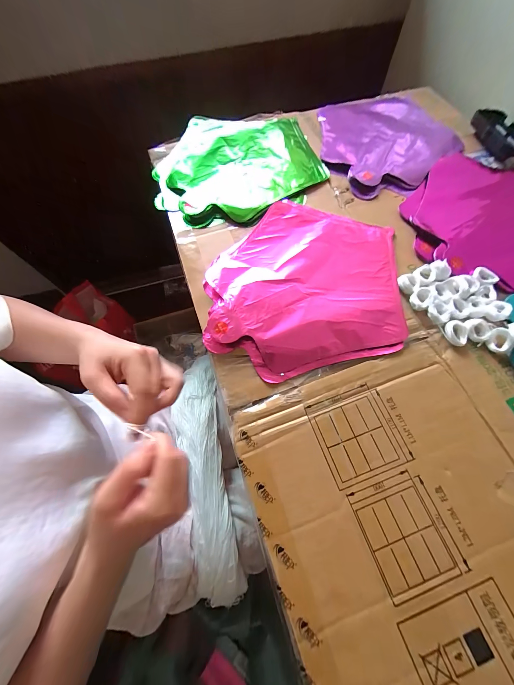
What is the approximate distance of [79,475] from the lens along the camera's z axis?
0.27 m

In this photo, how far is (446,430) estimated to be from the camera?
10.08 inches

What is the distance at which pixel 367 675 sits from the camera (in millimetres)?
194

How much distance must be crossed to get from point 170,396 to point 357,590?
9.30 inches

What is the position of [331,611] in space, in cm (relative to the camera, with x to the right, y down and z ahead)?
(6.2, 22.1, 20.9)

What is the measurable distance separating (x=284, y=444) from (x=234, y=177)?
0.40 m

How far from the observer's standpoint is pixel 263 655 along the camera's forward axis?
0.52 metres

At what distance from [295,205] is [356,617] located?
0.46 meters

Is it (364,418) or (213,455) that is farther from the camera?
(213,455)

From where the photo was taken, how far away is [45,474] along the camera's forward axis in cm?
23.3

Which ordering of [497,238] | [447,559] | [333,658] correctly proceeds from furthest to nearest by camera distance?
[497,238]
[447,559]
[333,658]

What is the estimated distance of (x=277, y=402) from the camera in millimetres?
274

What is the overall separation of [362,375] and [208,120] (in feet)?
1.73

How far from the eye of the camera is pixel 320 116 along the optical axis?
48.5 cm

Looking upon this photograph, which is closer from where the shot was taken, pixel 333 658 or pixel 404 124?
pixel 333 658

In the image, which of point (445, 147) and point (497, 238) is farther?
point (445, 147)

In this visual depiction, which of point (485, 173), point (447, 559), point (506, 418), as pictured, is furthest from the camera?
point (485, 173)

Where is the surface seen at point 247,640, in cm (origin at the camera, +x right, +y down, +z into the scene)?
(-2.0, 63.5, 54.2)

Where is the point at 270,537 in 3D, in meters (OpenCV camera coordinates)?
(0.012, 0.176, 0.230)

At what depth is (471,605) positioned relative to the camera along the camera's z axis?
207 millimetres

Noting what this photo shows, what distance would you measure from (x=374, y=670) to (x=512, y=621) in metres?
0.12

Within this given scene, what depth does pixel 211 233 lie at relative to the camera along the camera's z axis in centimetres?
36.6

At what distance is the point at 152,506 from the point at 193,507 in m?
0.22
